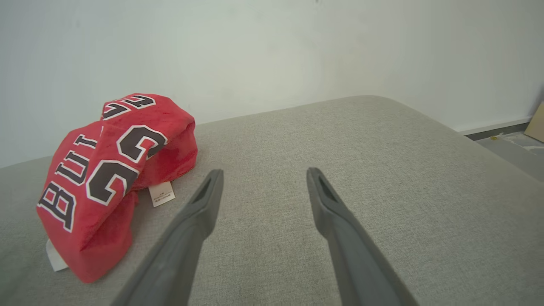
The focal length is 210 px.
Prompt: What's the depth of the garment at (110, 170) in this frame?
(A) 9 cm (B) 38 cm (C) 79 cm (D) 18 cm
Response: D

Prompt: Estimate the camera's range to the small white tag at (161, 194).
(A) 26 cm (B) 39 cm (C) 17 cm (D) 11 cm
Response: A

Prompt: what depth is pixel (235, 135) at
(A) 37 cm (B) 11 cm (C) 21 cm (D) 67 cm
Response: A

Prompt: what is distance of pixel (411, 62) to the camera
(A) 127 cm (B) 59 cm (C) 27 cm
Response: B

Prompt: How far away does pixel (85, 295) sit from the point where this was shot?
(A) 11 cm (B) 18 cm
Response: B

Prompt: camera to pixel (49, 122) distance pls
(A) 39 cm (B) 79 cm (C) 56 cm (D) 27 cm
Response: C

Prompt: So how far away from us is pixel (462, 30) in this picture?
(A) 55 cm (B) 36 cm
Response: A

